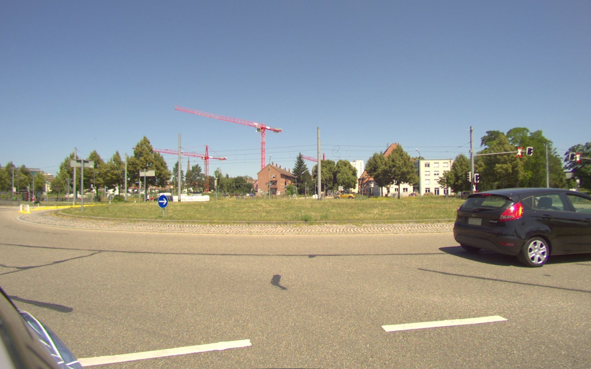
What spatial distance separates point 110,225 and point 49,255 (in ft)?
19.6

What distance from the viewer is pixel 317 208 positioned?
18194 mm

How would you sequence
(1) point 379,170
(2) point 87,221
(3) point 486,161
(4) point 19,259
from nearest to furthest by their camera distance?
(4) point 19,259 < (2) point 87,221 < (3) point 486,161 < (1) point 379,170

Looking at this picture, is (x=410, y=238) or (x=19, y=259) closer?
(x=19, y=259)

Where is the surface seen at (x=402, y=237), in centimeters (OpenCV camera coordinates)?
(323, 153, 891)

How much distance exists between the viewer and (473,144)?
35794 millimetres

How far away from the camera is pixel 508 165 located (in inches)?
2027

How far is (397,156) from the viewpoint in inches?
2636

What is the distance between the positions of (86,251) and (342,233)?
6.91 meters

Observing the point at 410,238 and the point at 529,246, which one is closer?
the point at 529,246

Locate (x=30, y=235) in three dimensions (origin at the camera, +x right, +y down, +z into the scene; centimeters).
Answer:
(-892, 172, 1053)

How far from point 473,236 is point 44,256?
29.6 feet

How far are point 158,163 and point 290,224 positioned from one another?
66724 millimetres

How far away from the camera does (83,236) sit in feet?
32.8

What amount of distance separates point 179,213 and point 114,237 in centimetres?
636

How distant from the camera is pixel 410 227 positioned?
34.4ft

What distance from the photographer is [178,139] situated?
39082mm

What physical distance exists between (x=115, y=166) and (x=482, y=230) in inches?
3308

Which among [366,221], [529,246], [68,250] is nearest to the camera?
[529,246]

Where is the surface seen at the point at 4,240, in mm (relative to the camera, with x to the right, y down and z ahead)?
(-8688, 1670, 9329)

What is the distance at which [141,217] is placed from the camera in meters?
14.3

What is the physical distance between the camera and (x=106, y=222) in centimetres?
1369
